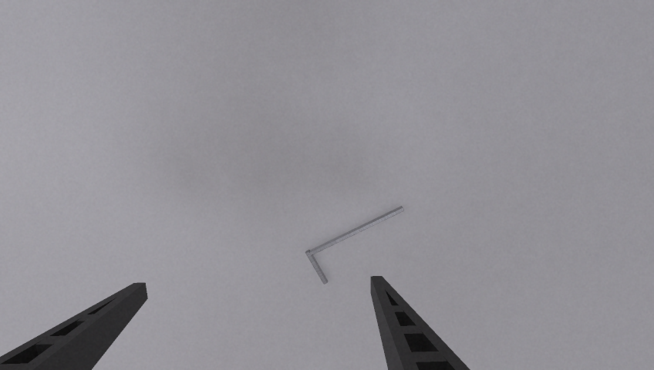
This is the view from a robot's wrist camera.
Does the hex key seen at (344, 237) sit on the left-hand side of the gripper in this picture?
no
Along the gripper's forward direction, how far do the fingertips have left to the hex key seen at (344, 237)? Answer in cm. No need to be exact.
about 8 centimeters
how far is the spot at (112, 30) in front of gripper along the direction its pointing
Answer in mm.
about 86 millimeters
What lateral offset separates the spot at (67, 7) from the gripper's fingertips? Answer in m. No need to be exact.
left 0.12 meters
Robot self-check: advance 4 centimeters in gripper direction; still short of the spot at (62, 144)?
yes
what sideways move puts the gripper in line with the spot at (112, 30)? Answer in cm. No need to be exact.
left 9 centimeters
